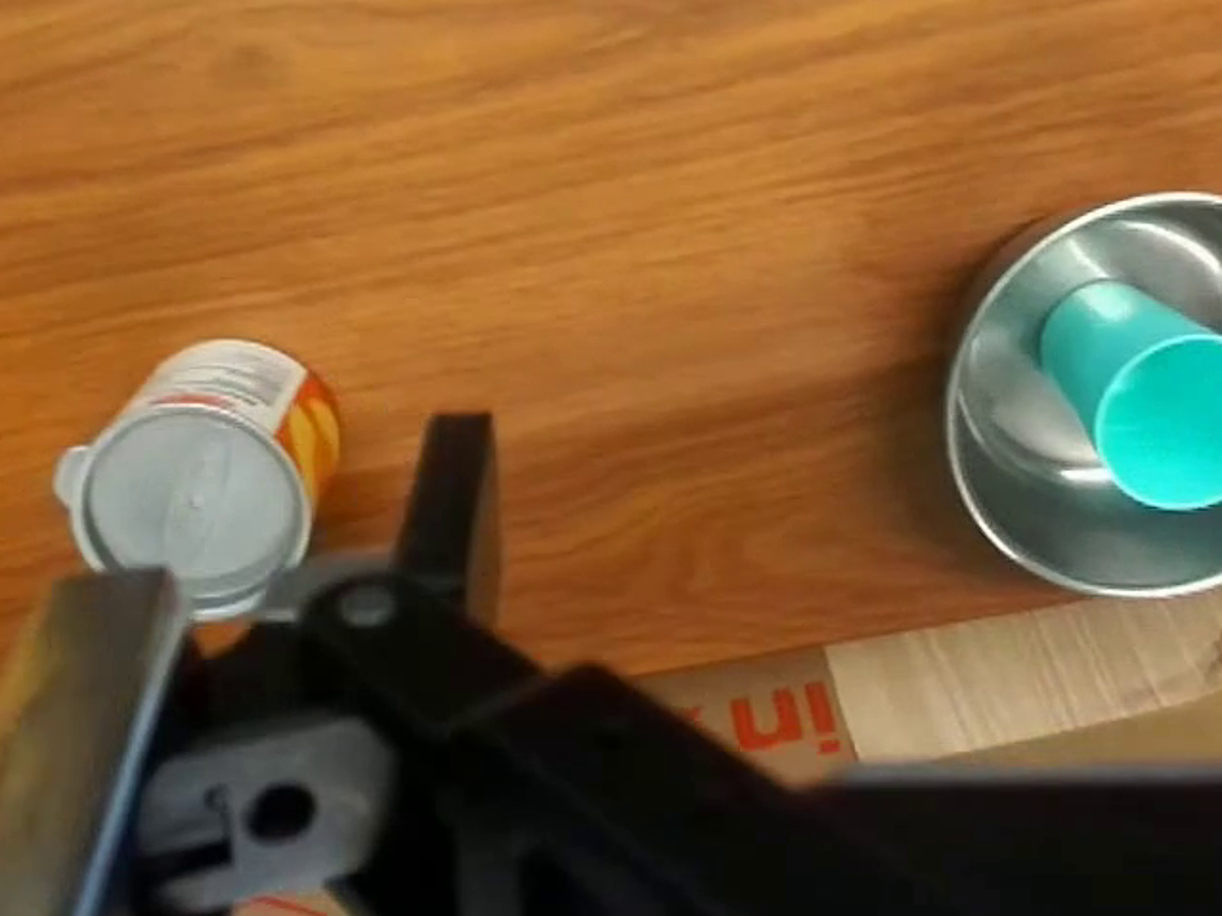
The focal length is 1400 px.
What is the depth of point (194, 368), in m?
0.419
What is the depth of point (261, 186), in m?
0.427
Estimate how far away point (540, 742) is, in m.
0.090
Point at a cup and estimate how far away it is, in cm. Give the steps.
Pixel: (1173, 391)
Opposite edges: (1110, 477), (1191, 319)
Apparent size = √((1191 − 1110)² + (477 − 319)²) = 178 px
Actual size ≈ 4.9 cm
Depth = focal length × actual size / apparent size = 1400 × 4.9 / 178 = 38.5 cm
